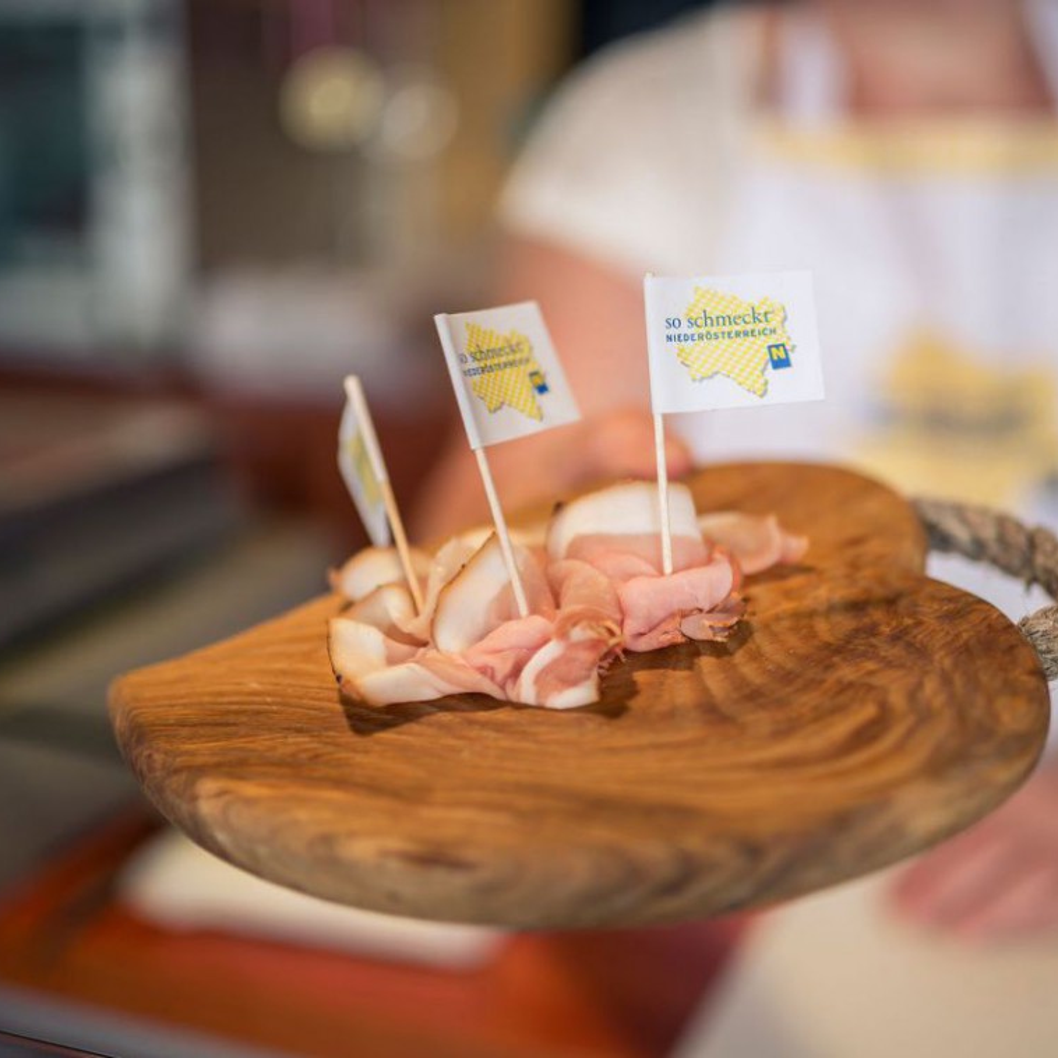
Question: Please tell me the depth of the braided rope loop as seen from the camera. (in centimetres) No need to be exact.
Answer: 60

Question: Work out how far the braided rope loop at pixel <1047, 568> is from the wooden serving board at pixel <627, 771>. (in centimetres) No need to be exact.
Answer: 15

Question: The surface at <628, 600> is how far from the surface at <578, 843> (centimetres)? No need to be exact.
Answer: 11

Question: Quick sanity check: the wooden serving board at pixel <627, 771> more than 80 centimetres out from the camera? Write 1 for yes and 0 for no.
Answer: 0

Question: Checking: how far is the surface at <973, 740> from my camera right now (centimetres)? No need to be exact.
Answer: 51

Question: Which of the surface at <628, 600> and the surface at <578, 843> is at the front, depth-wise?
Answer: surface at <578, 843>

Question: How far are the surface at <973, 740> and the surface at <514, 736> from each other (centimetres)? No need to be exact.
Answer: 11

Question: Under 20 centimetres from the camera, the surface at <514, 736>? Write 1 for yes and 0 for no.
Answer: 0

